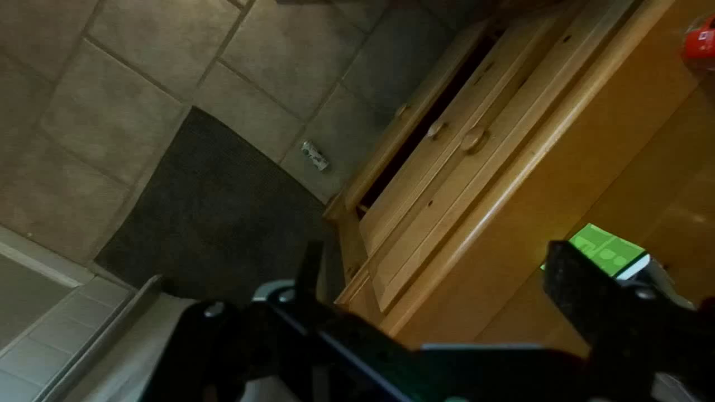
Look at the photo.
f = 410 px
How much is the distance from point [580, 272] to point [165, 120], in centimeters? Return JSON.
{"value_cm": 128.4}
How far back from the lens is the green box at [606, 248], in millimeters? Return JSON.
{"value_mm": 392}
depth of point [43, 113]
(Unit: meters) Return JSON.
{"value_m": 1.180}
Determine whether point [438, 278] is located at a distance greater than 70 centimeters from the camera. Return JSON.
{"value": false}
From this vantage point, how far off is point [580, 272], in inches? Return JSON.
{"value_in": 5.4}
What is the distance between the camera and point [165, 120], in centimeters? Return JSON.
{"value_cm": 121.2}
